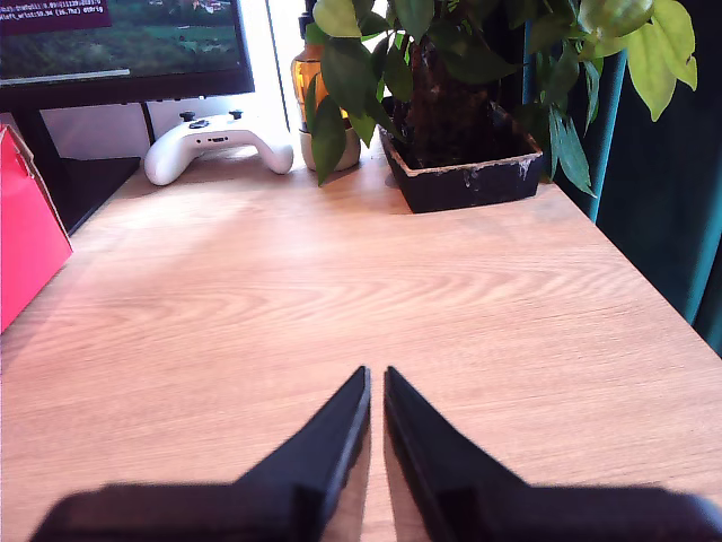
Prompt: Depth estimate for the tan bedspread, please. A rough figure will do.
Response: tan bedspread not found

Prompt: Please report the distance between the lens and the red shoebox. A rough figure will do.
Response: about 15 in

